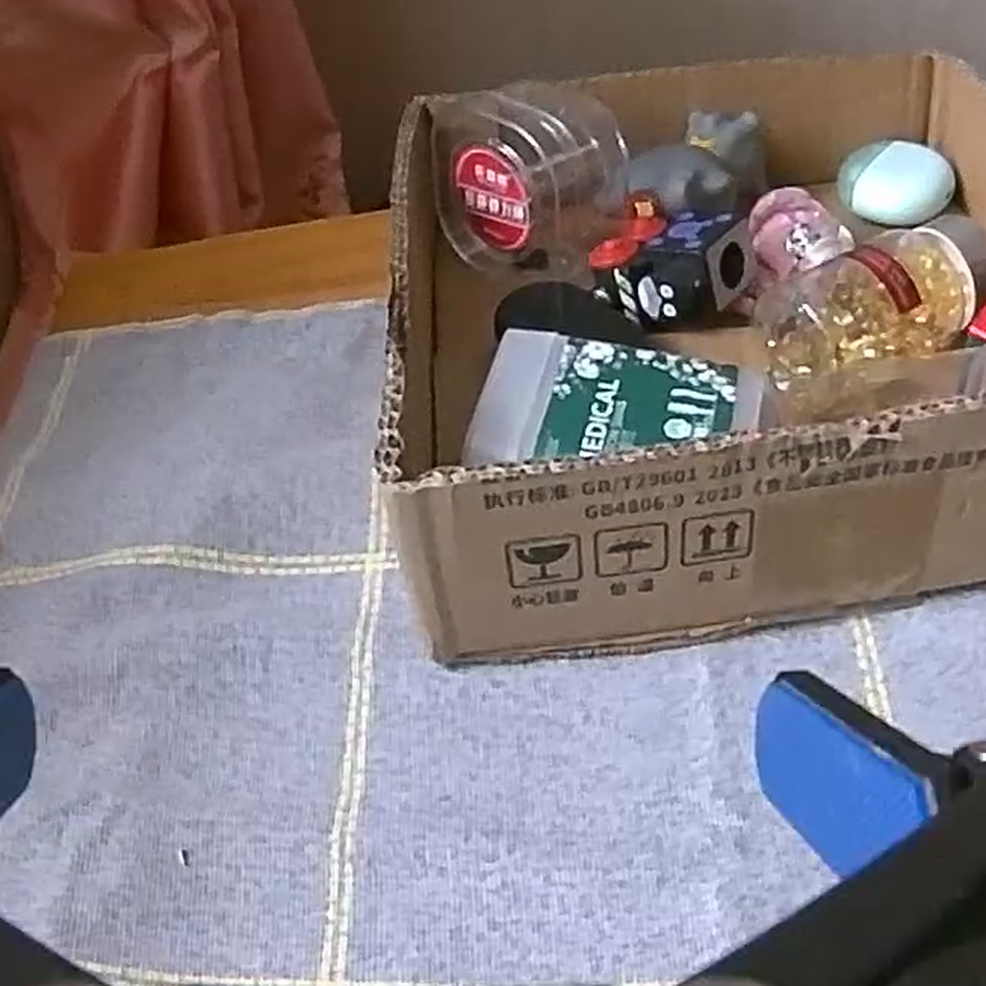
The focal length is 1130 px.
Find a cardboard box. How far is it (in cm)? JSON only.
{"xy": [690, 542], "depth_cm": 29.9}
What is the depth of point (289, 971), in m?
0.27
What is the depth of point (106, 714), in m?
0.34
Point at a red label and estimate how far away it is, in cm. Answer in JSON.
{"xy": [487, 179], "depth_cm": 43.0}
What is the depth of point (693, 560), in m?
0.30
